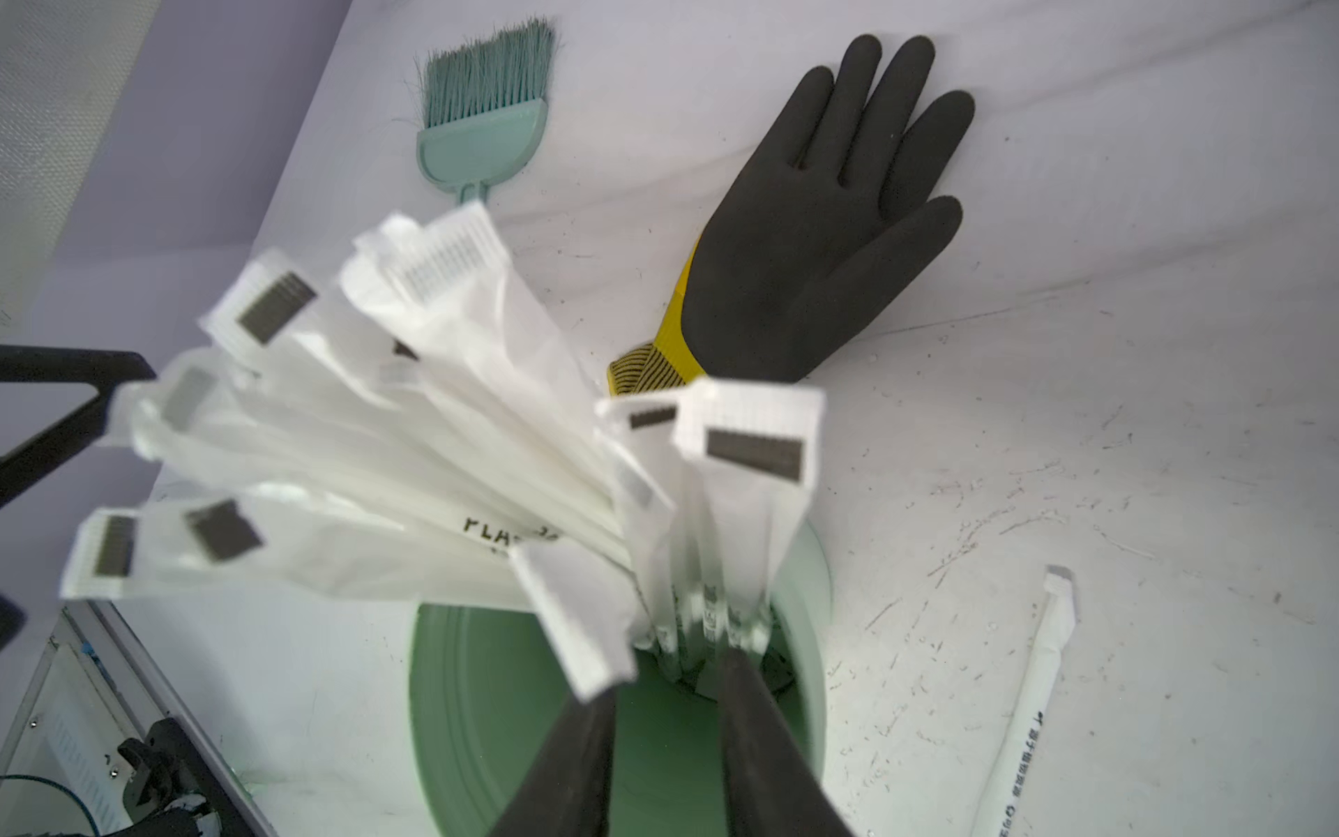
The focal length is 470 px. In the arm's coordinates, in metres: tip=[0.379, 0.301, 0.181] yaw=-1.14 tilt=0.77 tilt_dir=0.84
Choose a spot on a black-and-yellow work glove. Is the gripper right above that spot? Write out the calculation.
Black-and-yellow work glove: pixel (825, 231)
Spot straight below the gripper: (776, 586)
Error right in the image ≈ 0.037 m
Error up in the image ≈ 0.166 m
Image right, in the arm's axes = (cos(yaw), sin(yaw)) = (cos(-1.14), sin(-1.14)) = (0.418, -0.909)
Image up, in the arm's axes = (-sin(yaw), cos(yaw)) = (0.909, 0.418)
Move = error right × image right + error up × image up = 0.037 × (0.418, -0.909) + 0.166 × (0.909, 0.418) = (0.166, 0.036) m
Goal = tip + move = (0.379, 0.301) + (0.166, 0.036) = (0.545, 0.337) m
Length of the move = √(0.166² + 0.036²) = 0.170 m
Lined up (within 0.02 m)? 0.170 ≥ 0.02, so no
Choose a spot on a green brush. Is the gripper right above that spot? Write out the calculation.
Green brush: pixel (485, 82)
Spot straight below the gripper: (776, 586)
Error right in the image ≈ -0.200 m
Error up in the image ≈ 0.338 m
Image right, in the arm's axes = (cos(yaw), sin(yaw)) = (cos(-1.14), sin(-1.14)) = (0.418, -0.909)
Image up, in the arm's axes = (-sin(yaw), cos(yaw)) = (0.909, 0.418)
Move = error right × image right + error up × image up = -0.200 × (0.418, -0.909) + 0.338 × (0.909, 0.418) = (0.224, 0.323) m
Goal = tip + move = (0.379, 0.301) + (0.224, 0.323) = (0.603, 0.624) m
Length of the move = √(0.224² + 0.323²) = 0.393 m
Lined up (within 0.02 m)? 0.393 ≥ 0.02, so no
